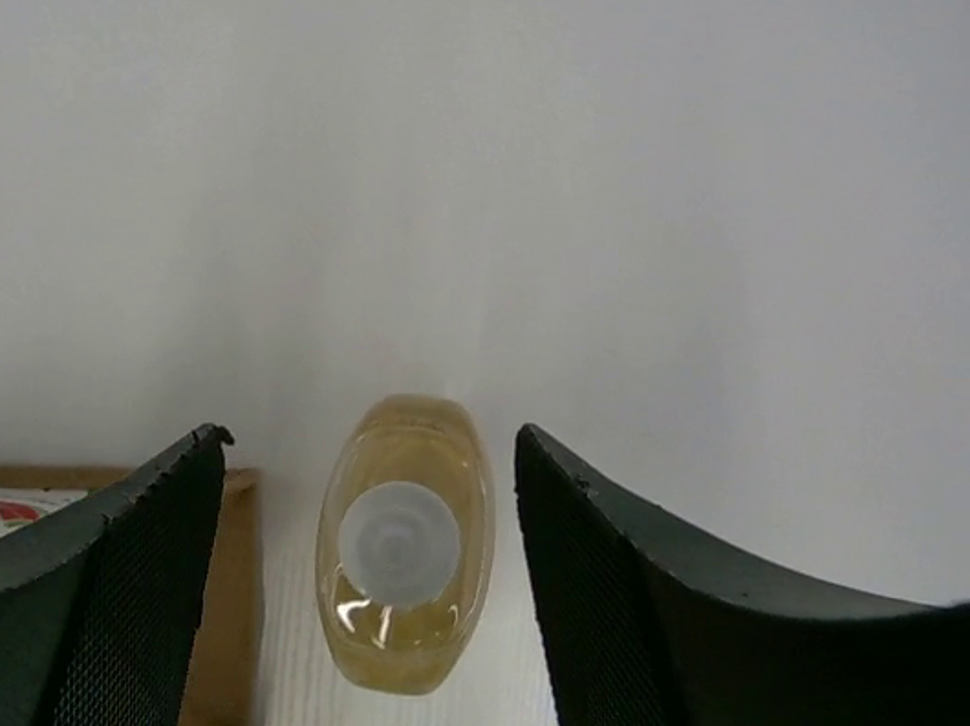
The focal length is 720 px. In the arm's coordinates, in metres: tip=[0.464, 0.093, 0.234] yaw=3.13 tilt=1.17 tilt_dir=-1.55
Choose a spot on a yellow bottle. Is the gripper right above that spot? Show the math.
Yellow bottle: at (407, 522)
Where the gripper would land: (383, 467)
Gap right in the picture ≈ 0.007 m
Gap up in the picture ≈ -0.016 m
Picture right, in the arm's axes = (cos(yaw), sin(yaw)) = (cos(3.13), sin(3.13)) = (-1.000, 0.012)
Picture up, in the arm's axes = (-sin(yaw), cos(yaw)) = (-0.012, -1.000)
Move = gap right * picture right + gap up * picture up = 0.007 * (-1.000, 0.012) + (-0.016) * (-0.012, -1.000) = (-0.007, 0.016) m
New position = tip + move = (0.464, 0.093) + (-0.007, 0.016) = (0.457, 0.109) m
Length of the move = sqrt((-0.007)^2 + 0.016^2) = 0.017 m
Lined up (within 0.02 m)? 0.017 < 0.02, so yes
